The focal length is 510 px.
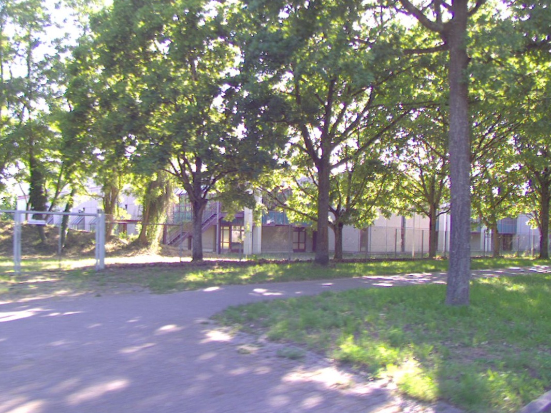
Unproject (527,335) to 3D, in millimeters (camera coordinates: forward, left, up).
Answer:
(7706, -3505, -1762)

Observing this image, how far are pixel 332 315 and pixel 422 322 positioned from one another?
4.42ft

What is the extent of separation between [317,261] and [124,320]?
12.6 metres

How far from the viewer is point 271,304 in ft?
30.0

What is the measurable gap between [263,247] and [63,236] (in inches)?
994

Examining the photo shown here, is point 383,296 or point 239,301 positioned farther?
point 383,296

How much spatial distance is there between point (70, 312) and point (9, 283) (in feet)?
13.9

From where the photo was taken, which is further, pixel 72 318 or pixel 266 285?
pixel 266 285

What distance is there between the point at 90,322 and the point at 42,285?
4496 mm

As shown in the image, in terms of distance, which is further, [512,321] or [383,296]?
[383,296]

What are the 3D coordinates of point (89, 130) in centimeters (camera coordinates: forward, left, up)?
(1640, 609, 241)

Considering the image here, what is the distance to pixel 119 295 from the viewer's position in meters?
10.3

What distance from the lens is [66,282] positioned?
1183cm

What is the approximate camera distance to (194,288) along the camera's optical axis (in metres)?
11.6

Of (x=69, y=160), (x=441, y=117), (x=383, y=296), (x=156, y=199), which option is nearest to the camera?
(x=383, y=296)

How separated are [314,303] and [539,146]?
3283cm

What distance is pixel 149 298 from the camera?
996 centimetres

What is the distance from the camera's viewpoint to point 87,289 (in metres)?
10.9

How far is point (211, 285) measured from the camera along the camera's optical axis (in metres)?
12.1

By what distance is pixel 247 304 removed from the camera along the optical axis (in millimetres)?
9183

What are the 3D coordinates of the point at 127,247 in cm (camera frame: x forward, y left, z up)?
(3268, 968, -256)

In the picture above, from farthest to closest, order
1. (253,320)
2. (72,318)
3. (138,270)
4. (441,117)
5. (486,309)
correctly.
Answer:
1. (441,117)
2. (138,270)
3. (486,309)
4. (253,320)
5. (72,318)

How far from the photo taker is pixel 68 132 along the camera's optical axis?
54.7 ft
